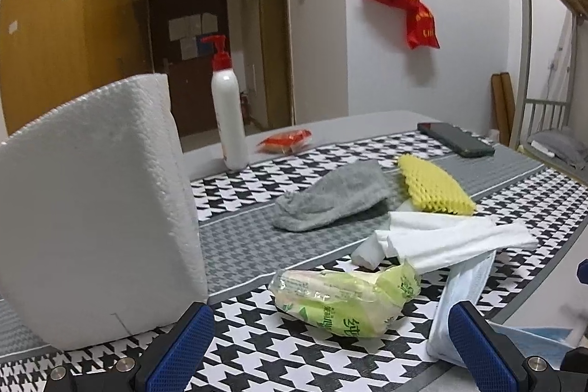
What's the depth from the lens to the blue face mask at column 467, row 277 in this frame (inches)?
Estimated at 6.8 in.
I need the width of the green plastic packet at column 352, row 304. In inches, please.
Roughly 1.5 in.
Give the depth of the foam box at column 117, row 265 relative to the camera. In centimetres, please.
About 13.3 cm from the camera.
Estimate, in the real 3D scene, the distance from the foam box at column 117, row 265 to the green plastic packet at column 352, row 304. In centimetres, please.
Looks like 14.3 cm.
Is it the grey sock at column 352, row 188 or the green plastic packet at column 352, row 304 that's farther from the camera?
I'd go with the grey sock.
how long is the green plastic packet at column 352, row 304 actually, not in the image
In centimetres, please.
It's about 8.4 cm long.
